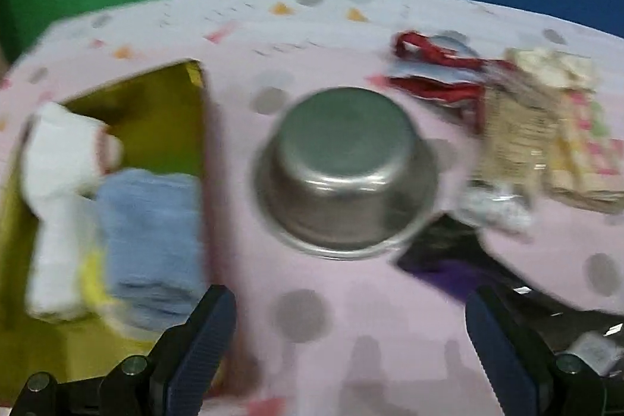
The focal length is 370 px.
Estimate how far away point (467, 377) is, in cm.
17.3
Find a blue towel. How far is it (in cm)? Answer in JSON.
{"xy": [149, 216], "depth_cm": 17.1}
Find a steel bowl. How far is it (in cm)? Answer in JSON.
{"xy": [344, 177], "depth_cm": 19.9}
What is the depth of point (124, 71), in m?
0.321
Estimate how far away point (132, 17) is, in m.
0.388
